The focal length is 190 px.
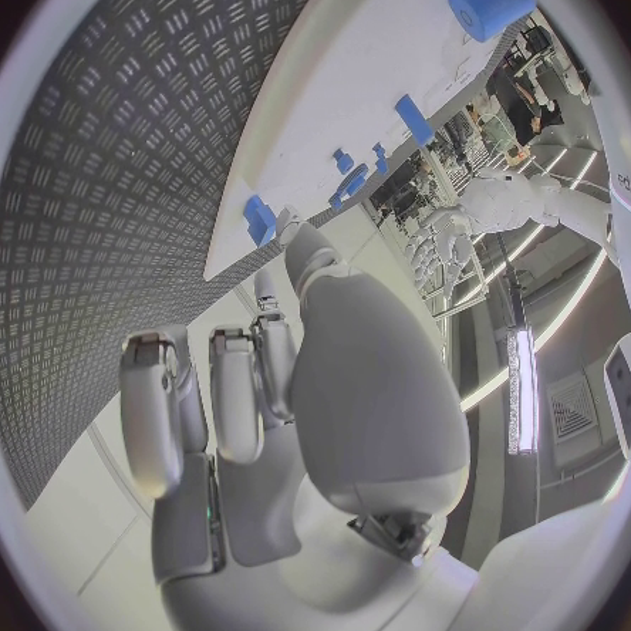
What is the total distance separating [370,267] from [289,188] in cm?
122.6

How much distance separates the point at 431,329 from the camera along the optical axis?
1.248m

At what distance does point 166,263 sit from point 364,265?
51.34 inches

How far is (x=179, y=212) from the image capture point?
0.269 ft

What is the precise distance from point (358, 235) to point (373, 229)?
11.6cm

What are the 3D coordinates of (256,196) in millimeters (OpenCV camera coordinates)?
(-43, -68, 124)

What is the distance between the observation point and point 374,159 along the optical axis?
291 millimetres

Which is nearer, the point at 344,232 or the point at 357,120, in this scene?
the point at 357,120

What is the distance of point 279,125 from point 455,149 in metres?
0.930

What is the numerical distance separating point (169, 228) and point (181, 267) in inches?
1.85

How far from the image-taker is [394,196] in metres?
1.665

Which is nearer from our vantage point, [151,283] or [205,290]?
[151,283]

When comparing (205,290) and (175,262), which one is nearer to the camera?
(175,262)

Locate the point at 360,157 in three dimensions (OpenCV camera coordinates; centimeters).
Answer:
(6.2, -17.4, 22.3)

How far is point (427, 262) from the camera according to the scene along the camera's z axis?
1.183 ft

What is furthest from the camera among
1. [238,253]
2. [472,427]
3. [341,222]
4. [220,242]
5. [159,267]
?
[472,427]

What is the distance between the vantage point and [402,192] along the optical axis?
1590mm

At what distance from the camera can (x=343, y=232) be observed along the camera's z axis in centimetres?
126.7

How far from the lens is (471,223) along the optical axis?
0.983 feet

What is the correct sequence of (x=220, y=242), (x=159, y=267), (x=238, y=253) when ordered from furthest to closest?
1. (x=238, y=253)
2. (x=220, y=242)
3. (x=159, y=267)

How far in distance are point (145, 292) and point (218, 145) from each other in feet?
0.314

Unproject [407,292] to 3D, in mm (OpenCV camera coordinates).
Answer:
(661, -132, 1283)

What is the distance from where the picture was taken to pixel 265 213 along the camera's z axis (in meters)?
0.125
